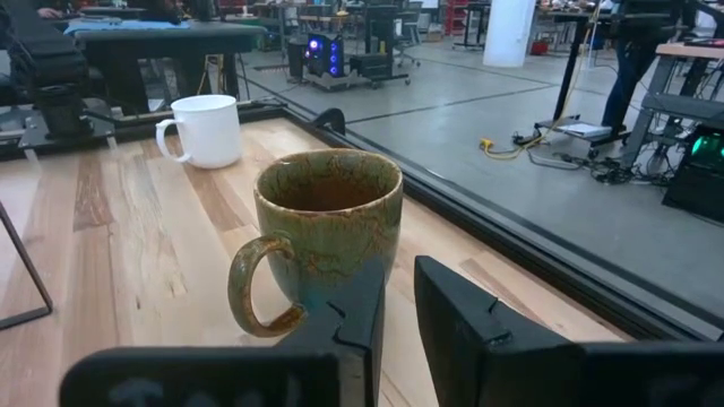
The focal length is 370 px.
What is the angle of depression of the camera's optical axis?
approx. 29 degrees

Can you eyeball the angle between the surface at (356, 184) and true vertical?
approx. 14 degrees

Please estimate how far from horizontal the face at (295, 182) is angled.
approx. 78 degrees

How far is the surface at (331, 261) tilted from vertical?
approx. 2 degrees

